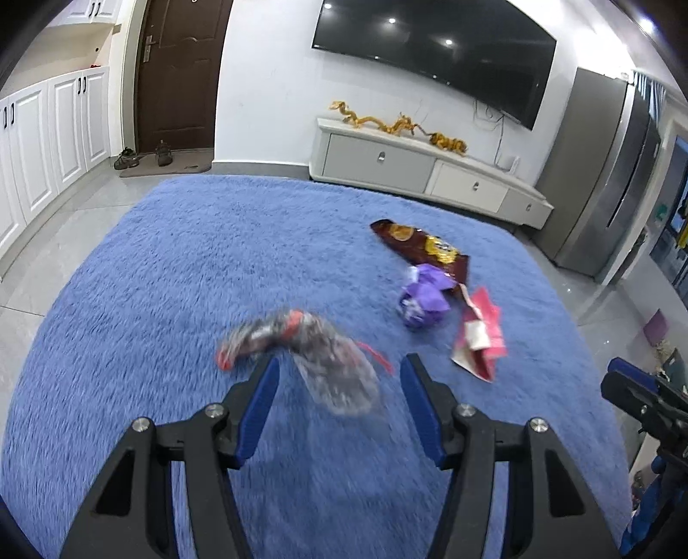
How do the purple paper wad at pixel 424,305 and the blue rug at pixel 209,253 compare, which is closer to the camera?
The purple paper wad is in front.
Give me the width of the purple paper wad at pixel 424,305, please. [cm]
Something like 3.5 centimeters.
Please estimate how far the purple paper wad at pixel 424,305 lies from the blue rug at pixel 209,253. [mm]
184 millimeters
